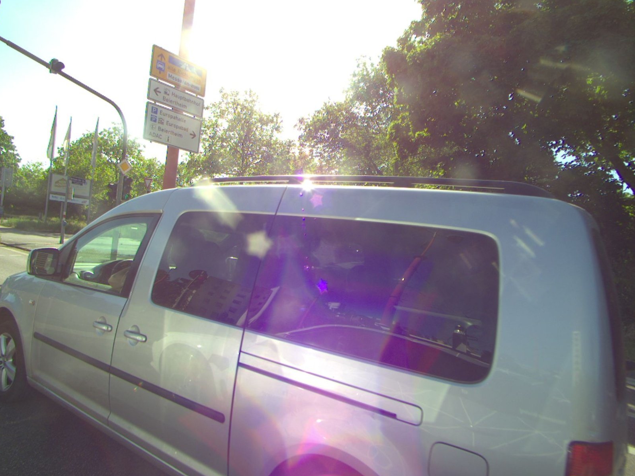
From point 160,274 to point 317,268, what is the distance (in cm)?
178

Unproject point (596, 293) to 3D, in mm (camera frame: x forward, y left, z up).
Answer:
(1126, -783, -150)

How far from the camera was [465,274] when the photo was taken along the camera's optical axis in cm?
146

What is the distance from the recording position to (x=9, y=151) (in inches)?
2197

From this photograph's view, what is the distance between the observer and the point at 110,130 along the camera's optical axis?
3977 cm

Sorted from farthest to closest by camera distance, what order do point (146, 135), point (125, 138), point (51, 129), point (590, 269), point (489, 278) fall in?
point (125, 138) → point (51, 129) → point (146, 135) → point (489, 278) → point (590, 269)

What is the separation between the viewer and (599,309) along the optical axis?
1.11m

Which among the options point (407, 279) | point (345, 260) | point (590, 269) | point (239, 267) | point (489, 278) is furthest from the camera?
point (239, 267)

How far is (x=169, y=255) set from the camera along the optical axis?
220cm

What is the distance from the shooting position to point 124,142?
41765 millimetres

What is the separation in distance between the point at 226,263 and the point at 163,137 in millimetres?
11817

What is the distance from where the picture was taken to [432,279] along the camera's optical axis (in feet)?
4.84

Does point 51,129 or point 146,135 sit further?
point 51,129

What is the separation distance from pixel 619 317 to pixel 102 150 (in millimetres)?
43506

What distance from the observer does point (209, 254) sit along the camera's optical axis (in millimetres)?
2205

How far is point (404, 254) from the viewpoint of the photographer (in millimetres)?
1564

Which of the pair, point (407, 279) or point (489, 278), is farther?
point (407, 279)

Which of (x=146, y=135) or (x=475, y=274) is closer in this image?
(x=475, y=274)

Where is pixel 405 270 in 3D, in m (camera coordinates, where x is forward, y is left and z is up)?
(1.56, -0.35, -0.12)

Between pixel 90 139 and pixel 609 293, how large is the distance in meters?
45.9

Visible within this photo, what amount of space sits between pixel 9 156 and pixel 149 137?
60191 mm

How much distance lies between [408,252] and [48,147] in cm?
3954

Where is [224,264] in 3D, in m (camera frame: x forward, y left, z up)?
(2.18, 0.52, -0.14)
